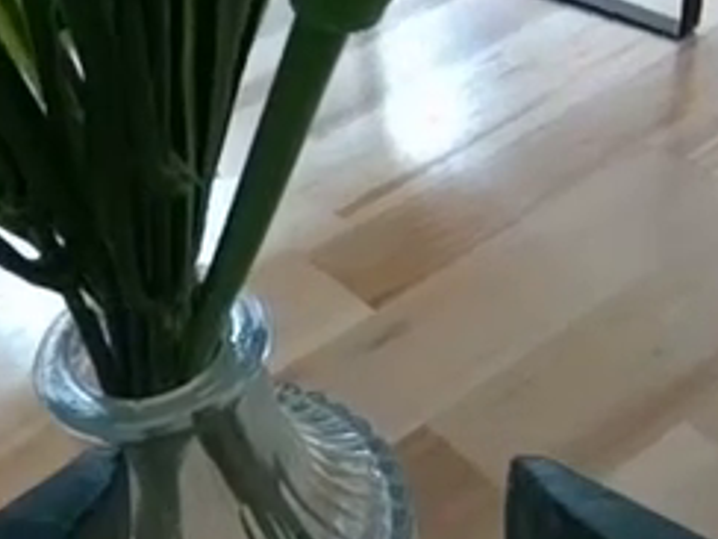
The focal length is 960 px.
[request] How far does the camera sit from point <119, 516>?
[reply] 0.095 meters
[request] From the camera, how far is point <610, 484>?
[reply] 0.241 meters
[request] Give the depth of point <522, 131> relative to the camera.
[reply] 0.361 meters
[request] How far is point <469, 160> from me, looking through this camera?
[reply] 0.351 meters
